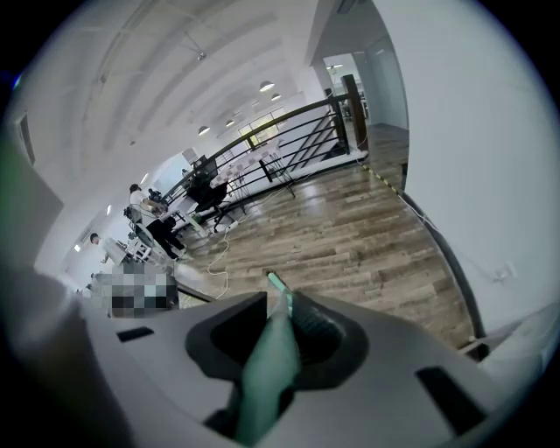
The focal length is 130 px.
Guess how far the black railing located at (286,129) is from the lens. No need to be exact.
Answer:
1.8 meters
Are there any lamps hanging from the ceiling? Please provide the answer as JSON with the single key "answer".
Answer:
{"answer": "yes"}
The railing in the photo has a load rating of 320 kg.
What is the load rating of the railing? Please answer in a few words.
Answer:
320 kg
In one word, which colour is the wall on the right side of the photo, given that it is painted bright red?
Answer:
White
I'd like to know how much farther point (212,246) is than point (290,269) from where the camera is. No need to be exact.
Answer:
0.8 meters
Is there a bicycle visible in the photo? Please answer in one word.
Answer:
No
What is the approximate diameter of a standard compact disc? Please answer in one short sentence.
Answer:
A standard compact disc is approximately 12 centimetres in diameter.
